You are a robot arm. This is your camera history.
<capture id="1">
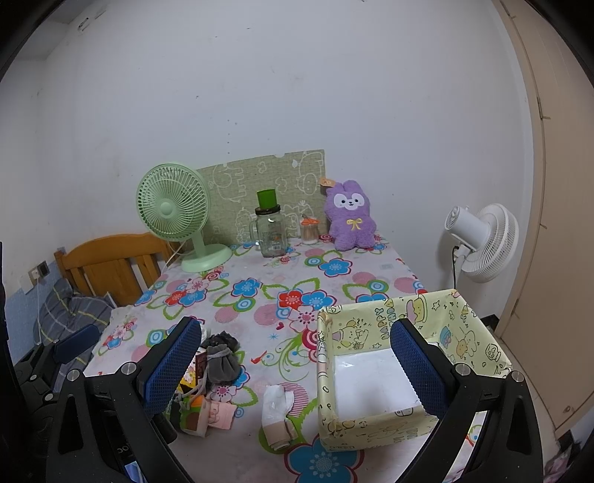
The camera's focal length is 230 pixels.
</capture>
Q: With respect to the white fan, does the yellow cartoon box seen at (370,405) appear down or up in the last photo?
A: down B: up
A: A
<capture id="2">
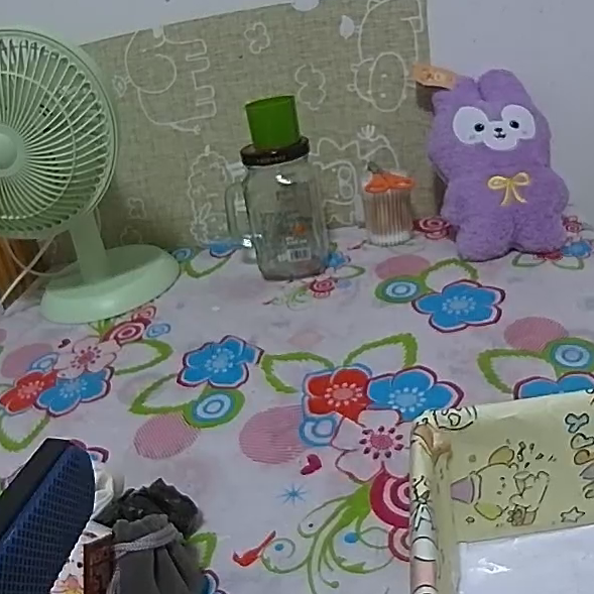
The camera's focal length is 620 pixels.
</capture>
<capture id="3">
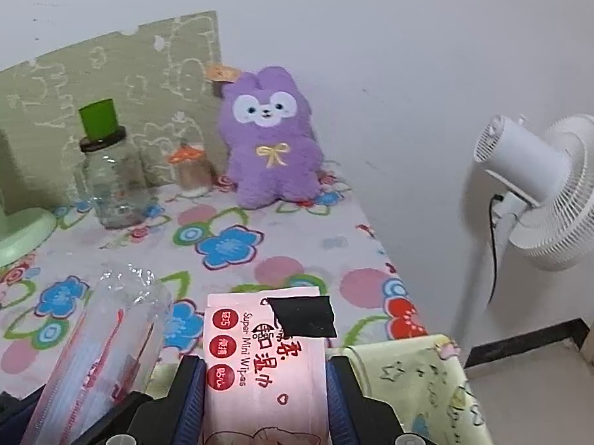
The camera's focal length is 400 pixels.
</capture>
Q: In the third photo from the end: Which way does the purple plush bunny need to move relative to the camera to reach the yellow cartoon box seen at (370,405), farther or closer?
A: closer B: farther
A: A
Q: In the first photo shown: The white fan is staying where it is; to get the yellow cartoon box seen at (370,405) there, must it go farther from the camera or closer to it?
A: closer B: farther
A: B
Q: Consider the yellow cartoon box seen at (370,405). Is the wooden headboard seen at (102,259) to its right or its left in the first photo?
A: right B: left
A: B
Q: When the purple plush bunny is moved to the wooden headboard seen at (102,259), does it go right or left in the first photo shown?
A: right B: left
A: B
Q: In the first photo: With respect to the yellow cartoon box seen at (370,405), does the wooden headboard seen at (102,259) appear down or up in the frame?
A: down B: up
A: B
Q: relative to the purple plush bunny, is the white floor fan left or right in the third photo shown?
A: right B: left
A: A
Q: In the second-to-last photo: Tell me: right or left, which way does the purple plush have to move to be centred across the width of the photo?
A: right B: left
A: B
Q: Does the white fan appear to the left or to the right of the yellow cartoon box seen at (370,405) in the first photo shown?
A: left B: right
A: B
